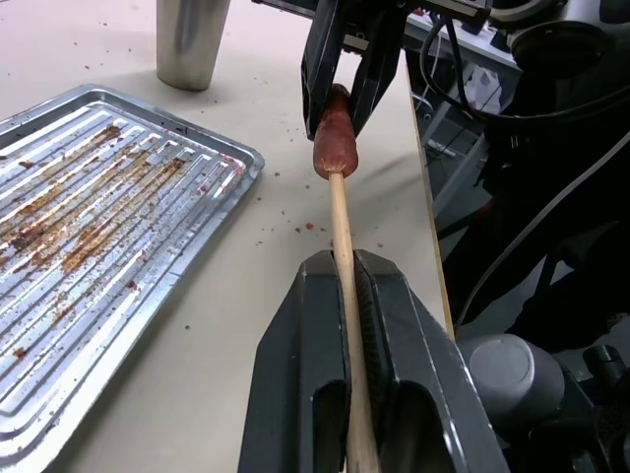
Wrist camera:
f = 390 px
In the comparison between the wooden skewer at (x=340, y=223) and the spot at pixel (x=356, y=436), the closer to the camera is the spot at pixel (x=356, y=436).
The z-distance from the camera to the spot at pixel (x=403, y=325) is 6.6 centimetres.
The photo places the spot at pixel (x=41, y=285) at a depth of 17.1 centimetres.
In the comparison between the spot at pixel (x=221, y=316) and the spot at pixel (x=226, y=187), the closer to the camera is the spot at pixel (x=221, y=316).
